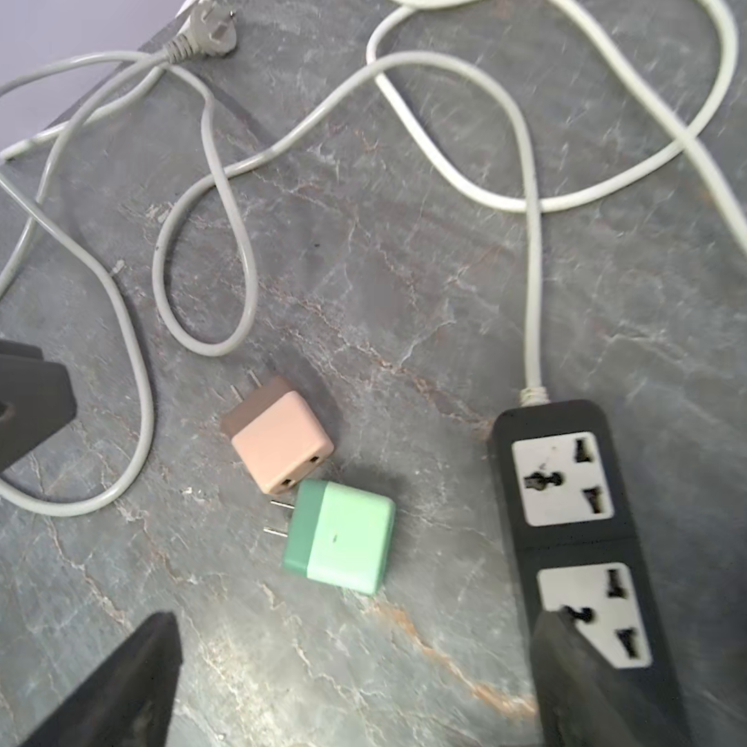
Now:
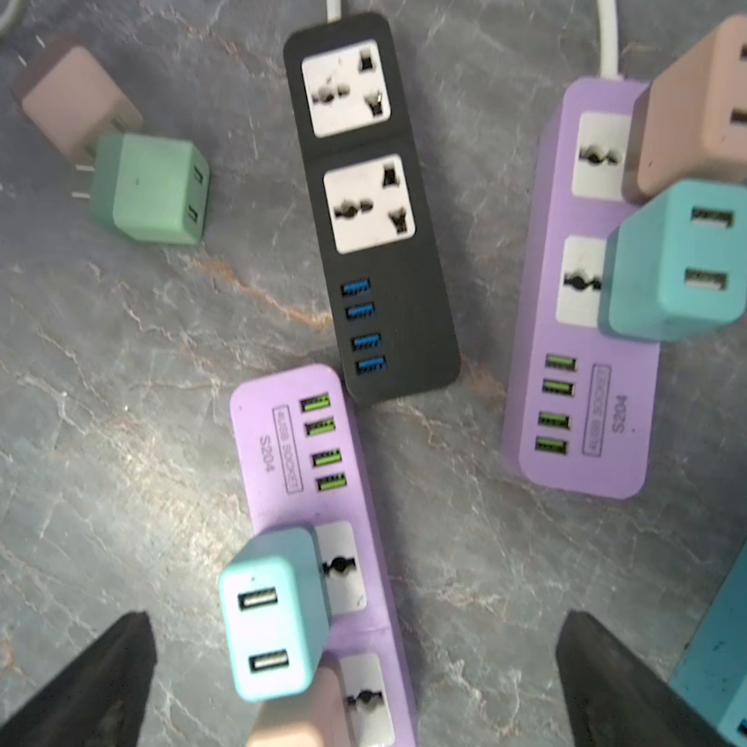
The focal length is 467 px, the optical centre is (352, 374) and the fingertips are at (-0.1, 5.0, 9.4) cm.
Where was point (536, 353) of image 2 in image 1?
out of view
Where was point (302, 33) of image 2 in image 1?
[512, 412]
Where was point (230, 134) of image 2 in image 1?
[417, 471]
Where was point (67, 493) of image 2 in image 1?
out of view
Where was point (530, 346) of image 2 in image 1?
out of view
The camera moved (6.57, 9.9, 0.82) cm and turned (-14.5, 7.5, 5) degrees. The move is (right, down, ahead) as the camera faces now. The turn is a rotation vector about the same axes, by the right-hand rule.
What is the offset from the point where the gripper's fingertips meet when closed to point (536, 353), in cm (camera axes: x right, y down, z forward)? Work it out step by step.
In image 1: out of view, so can't triangulate
Depth by eye ≈ 18.8 cm
Right of the camera = (x − centre x) × depth / focal length = (536 − 352) × 18.8 / 467 = 7.4 cm
Down from the camera = (y − centre y) × depth / focal length = (353 − 374) × 18.8 / 467 = -0.8 cm
From the fingertips = (right, down, depth) − fingertips = (7.4, -0.8, 18.8) − (-0.1, 5.0, 9.4) = (7.5, -5.8, 9.4) cm
Between the fingers? no
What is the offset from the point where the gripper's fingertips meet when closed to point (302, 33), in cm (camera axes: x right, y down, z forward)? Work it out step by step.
In image 1: (512, 412)
Lens distortion: small, but non-square pixels can throw off triangulation
Depth by eye ≈ 20.7 cm
Right of the camera ≈ -2.2 cm
Down from the camera ≈ -14.2 cm
From the fingertips = (right, down, depth) − fingertips = (-2.2, -14.2, 20.7) − (-0.1, 5.0, 9.4) = (-2.1, -19.2, 11.3) cm
Between the fingers? no
